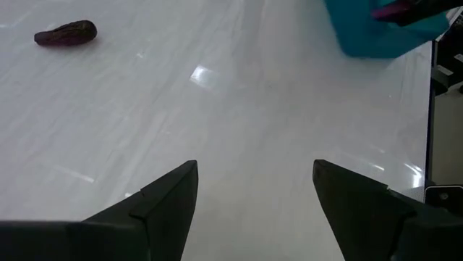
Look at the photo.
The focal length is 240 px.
Right now, the partly hidden eggplant is 0.25 meters from the gripper tips.
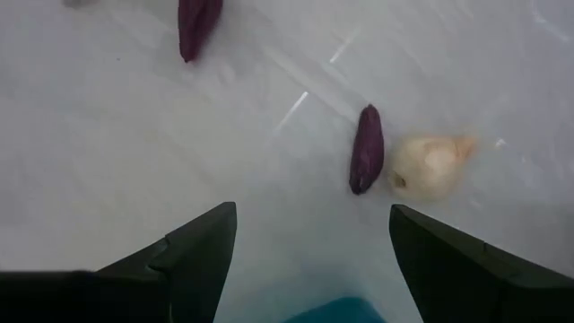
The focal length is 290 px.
Right now, the small dark purple eggplant at (368, 157) is 0.09 meters from the gripper tips.
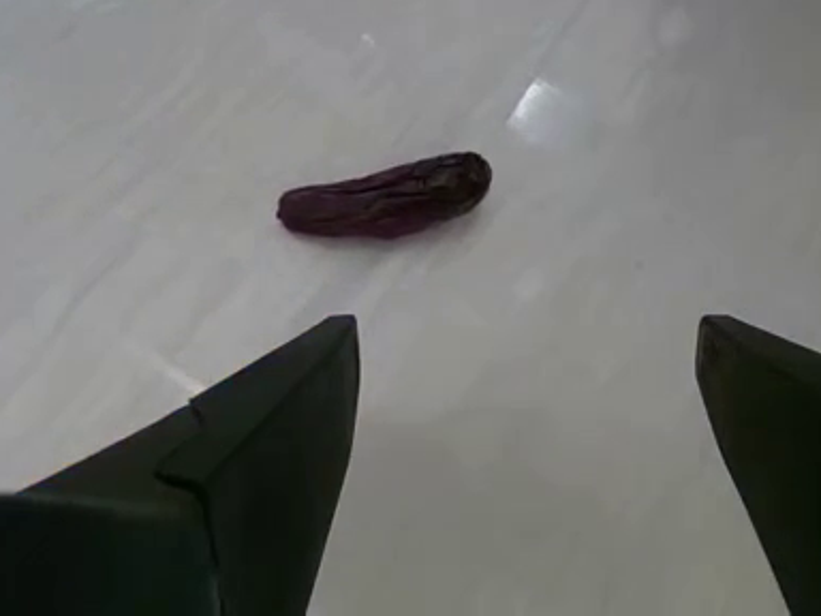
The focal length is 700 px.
Right now, the long dark purple eggplant at (381, 206) is 0.09 meters from the gripper tips.
